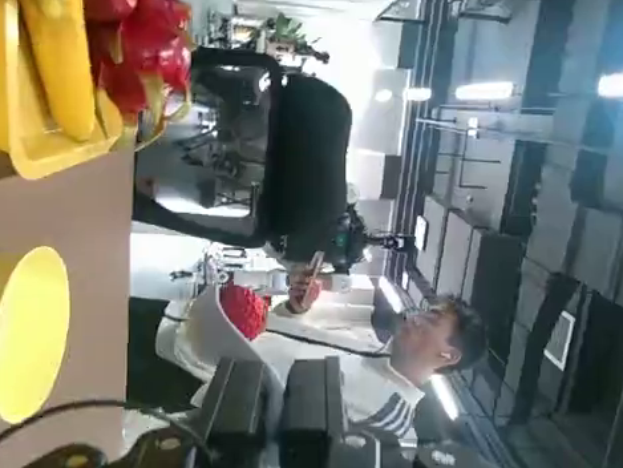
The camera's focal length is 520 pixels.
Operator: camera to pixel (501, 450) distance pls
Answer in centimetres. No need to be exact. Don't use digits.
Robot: four hundred eighty-two centimetres
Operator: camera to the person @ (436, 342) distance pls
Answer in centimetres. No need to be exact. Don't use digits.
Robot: one hundred forty-six centimetres
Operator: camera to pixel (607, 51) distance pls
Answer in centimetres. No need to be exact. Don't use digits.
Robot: three hundred seventy-four centimetres
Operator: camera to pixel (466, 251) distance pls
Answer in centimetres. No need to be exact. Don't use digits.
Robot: six hundred eighteen centimetres
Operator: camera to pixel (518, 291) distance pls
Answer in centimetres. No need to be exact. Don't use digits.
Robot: four hundred ninety-two centimetres
